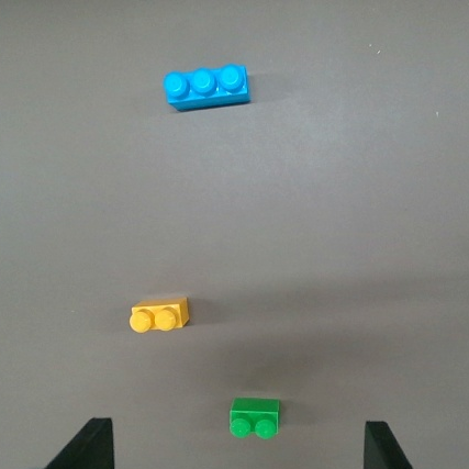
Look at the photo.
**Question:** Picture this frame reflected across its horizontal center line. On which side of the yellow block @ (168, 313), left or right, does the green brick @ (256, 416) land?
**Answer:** right

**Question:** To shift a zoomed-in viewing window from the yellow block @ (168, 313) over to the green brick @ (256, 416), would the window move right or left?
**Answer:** right

